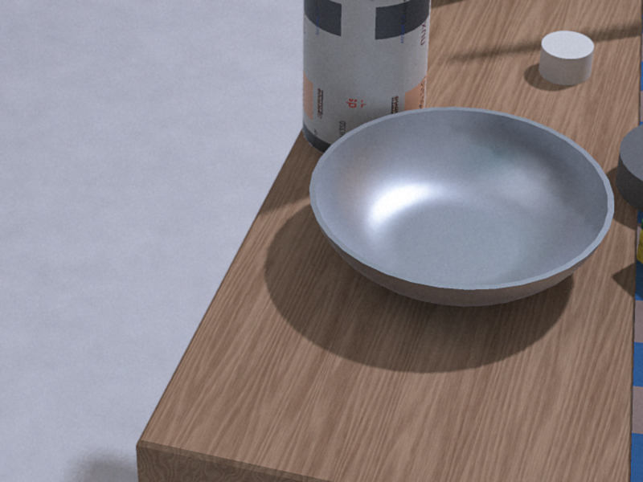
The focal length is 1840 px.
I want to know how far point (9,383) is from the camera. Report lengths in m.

1.793

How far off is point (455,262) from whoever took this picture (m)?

0.912

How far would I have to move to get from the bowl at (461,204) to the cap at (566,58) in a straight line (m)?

0.136

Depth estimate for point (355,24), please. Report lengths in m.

0.924

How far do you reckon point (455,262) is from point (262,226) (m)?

0.102

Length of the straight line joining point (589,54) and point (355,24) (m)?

0.177

